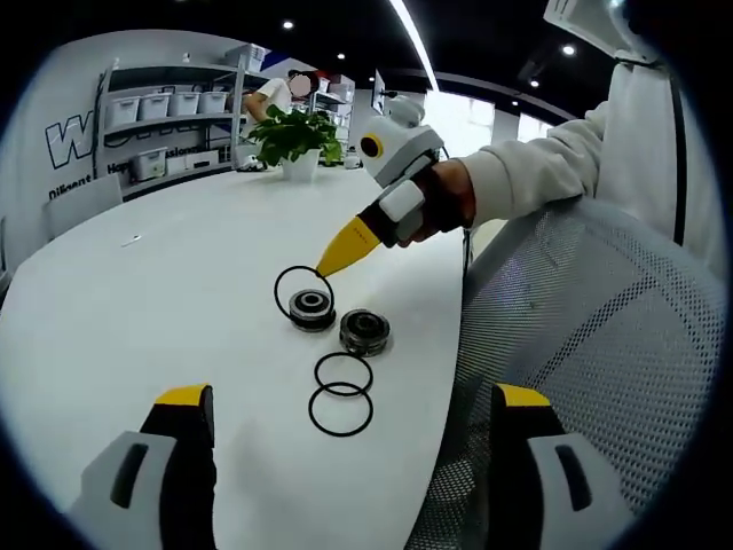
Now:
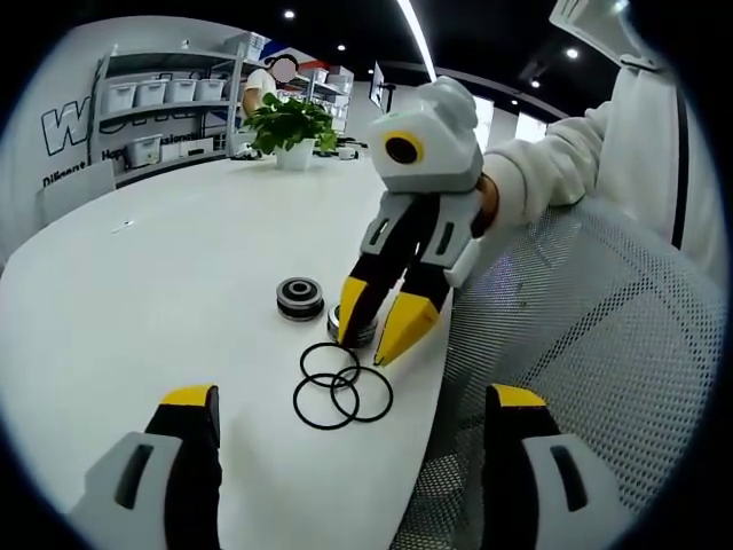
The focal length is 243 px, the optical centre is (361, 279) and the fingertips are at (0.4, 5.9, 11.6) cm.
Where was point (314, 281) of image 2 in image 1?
[326, 293]
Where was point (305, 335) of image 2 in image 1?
[318, 345]
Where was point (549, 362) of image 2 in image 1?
[556, 364]
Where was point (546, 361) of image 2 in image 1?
[554, 363]
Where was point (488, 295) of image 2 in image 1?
[498, 297]
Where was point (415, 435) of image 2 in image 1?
[427, 440]
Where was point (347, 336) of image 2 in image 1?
[359, 345]
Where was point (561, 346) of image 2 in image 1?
[568, 348]
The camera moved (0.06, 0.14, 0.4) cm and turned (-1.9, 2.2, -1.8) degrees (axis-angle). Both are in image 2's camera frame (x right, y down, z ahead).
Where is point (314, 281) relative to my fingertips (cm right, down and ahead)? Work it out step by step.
Same point in image 1: (326, 293)
Lens distortion: small
Corrected for the turn = (326, 293) rotated by (1.9, -2.2, 1.8) degrees = (316, 284)
Disparity in y = 284 − 281 = 3 px, too small to triangulate
Estimated depth ≈ 22.4 cm
Right of the camera = (x − centre x) × depth ÷ focal length = (314 − 361) × 22.4 ÷ 243 = -4.3 cm
Down from the camera = (y − centre y) × depth ÷ focal length = (281 − 279) × 22.4 ÷ 243 = 0.2 cm
From the fingertips = (right, down, depth) − fingertips = (-4.3, 0.2, 22.4) − (0.4, 5.9, 11.6) = (-4.7, -5.7, 10.8) cm
Would the fingertips close on that exact spot? no
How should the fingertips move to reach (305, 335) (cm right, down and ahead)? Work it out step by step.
Same point in image 1: (318, 345)
Lens distortion: small
Corrected for the turn = (318, 345) rotated by (1.9, -2.2, 1.8) degrees = (307, 335)
Disparity in x = 307 − 305 = 2 px, too small to triangulate
Estimated depth ≈ 19.3 cm
Right of the camera ≈ -4.7 cm
Down from the camera ≈ 4.6 cm
From the fingertips = (right, down, depth) − fingertips = (-4.7, 4.6, 19.3) − (0.4, 5.9, 11.6) = (-5.1, -1.3, 7.7) cm
Would the fingertips close on that exact spot? no
